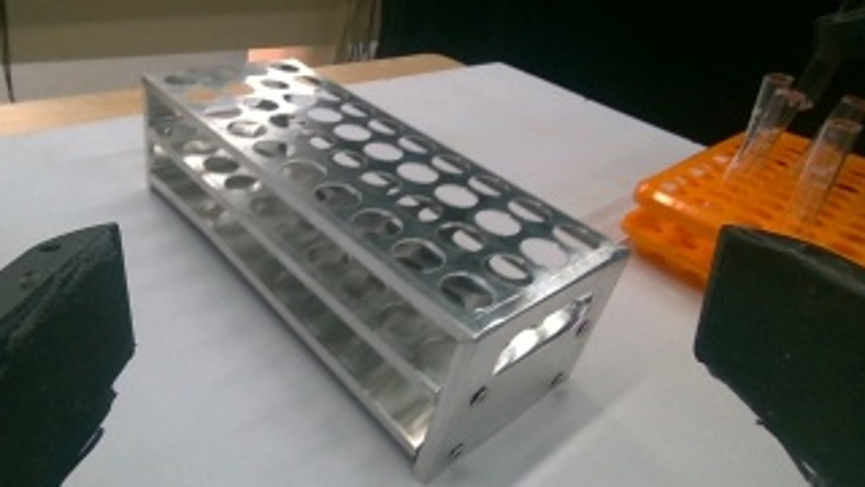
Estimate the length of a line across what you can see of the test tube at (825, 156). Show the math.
Real size ≈ 5.6 cm
Edge pixels: (792, 220), (845, 120)
Size in pixels = √((845 - 792)² + (220 - 120)²) = 113 px
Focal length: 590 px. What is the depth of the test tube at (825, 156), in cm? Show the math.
Distance = focal length × real size / size in pixels = 590 × 5.6 / 113 = 29.2 cm
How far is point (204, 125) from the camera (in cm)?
28.1
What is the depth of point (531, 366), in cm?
22.7
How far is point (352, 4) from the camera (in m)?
1.885
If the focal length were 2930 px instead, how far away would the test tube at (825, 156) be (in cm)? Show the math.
Distance = focal length × real size / size in pixels = 2930 × 5.6 / 113 = 145.2 cm
